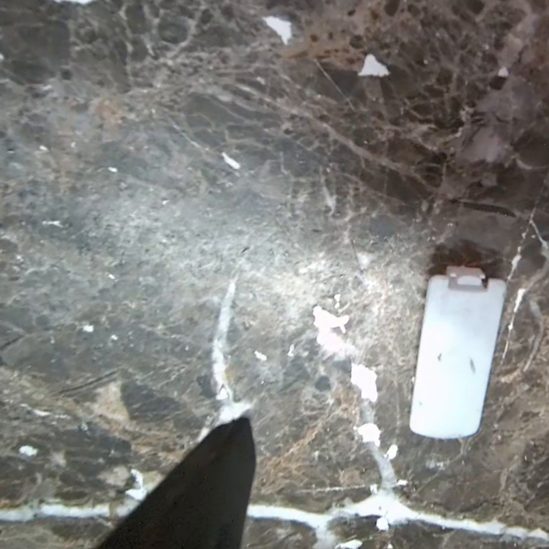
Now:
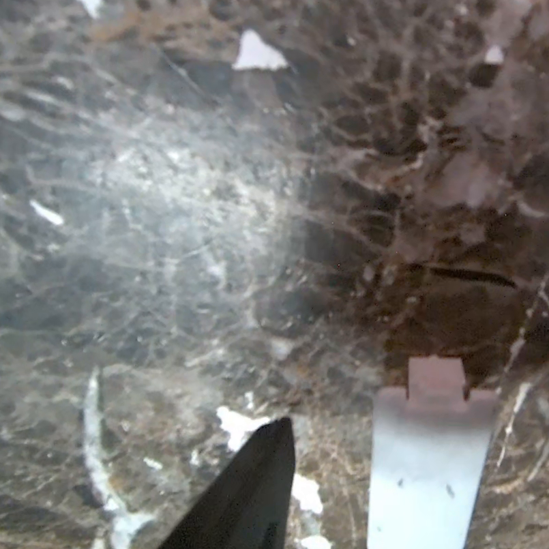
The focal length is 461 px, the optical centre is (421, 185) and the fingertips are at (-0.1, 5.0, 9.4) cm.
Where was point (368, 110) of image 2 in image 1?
[432, 101]
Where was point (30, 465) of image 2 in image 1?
[170, 357]
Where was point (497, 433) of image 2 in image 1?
[502, 330]
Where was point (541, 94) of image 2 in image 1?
[529, 94]
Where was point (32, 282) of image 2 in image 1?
[209, 208]
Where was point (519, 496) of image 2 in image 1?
[517, 385]
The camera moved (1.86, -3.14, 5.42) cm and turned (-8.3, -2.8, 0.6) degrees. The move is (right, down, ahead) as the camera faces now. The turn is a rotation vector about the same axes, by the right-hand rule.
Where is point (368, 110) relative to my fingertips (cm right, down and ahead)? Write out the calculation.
Match in image 1: (432, 101)
Lens distortion: small
Without the rotation = (432, 101) rotated by (8.3, 2.8, -0.6) degrees = (454, 29)
Parallax in x = 454 - 368 = 86 px
Pixels from centre = 454 - 421 = 33 px
Depth = (focal length * move right - pixels from centre * move ahead) / parallax = (461 * 1.86 - 33 * 5.42) / 86 = (857.46 - 178.86) / 86 = 678.6 / 86 = 7.9 cm
Right of the camera = (x - centre x) * depth / focal length = (368 - 421) * 7.9 / 461 = -0.9 cm
Down from the camera = (y - centre y) * depth / focal length = (110 - 185) * 7.9 / 461 = -1.3 cm
From the fingertips = (right, down, depth) - fingertips = (-0.9, -1.3, 7.9) - (-0.1, 5.0, 9.4) = (-0.8, -6.3, -1.5) cm
Between the fingers? no
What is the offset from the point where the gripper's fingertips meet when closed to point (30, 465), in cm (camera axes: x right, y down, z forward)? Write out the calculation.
Match in image 1: (170, 357)
Lens distortion: small
Without the rotation = (170, 357) rotated by (8.3, 2.8, -0.6) degrees = (209, 283)
Parallax in y = 283 - 465 = -182 px
Pixels from centre = 283 - 185 = 98 px
Depth = (focal length * move down - pixels from centre * move ahead) / parallax = (461 * (-3.14) - 98 * 5.42) / (-182) = (-1447.54 - 531.16) / (-182) = -1978.7 / (-182) = 10.9 cm
Right of the camera: about -9.3 cm
Down from the camera: about 6.2 cm
From the fingertips = (right, down, depth) - fingertips = (-9.3, 6.2, 10.9) - (-0.1, 5.0, 9.4) = (-9.2, 1.2, 1.5) cm
Between the fingers? no
